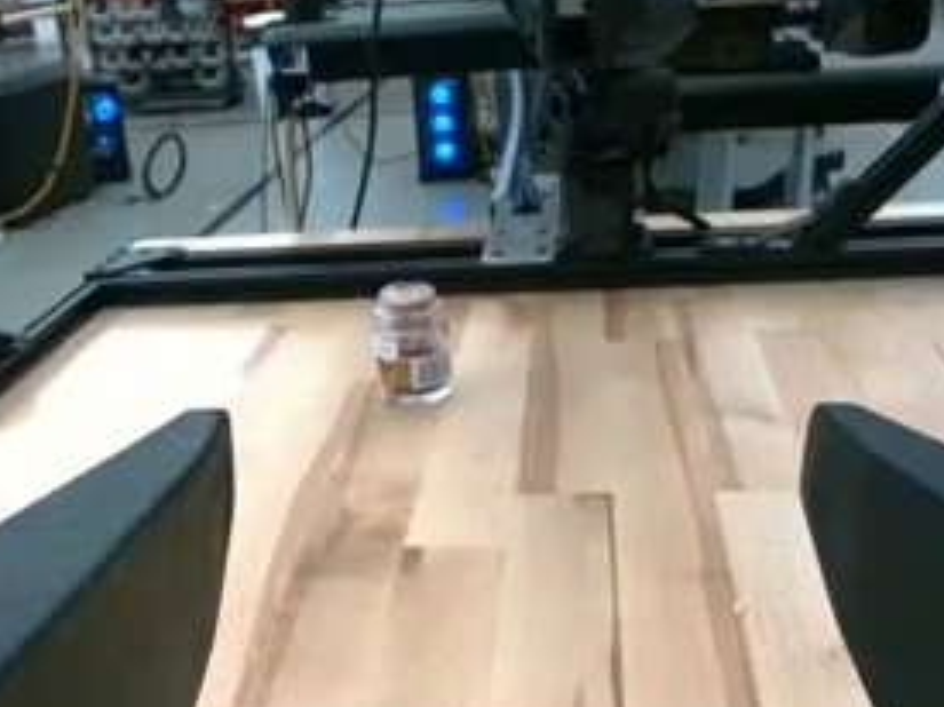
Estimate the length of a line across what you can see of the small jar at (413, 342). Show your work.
Real span ≈ 6.6 cm
Endpoints: (413, 283), (413, 403)
Span in the image = 403 - 283 = 120 px
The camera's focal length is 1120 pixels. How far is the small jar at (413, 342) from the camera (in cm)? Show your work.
Depth = focal length × real span / span in the image = 1120 × 6.6 / 120 = 61.6 cm
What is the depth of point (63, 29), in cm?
507.7
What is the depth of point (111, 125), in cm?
496.4
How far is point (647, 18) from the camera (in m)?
0.510
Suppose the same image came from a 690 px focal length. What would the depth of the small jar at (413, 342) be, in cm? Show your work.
Depth = focal length × real span / span in the image = 690 × 6.6 / 120 = 38.0 cm
